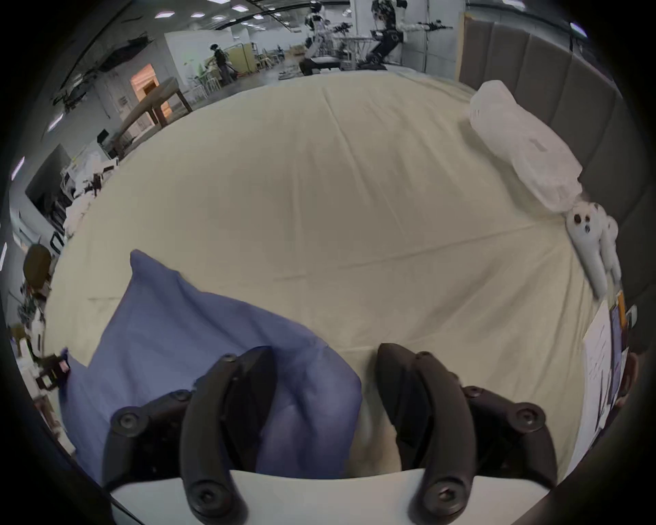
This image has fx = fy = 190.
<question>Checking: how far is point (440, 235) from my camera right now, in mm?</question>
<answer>122 mm</answer>
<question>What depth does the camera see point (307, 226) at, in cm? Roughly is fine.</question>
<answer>13 cm</answer>
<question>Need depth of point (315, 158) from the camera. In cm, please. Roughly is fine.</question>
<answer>17 cm</answer>
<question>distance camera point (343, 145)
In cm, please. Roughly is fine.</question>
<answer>18 cm</answer>
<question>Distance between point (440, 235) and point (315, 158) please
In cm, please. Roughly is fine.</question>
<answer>13 cm</answer>
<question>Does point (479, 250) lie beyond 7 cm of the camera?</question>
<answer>Yes</answer>
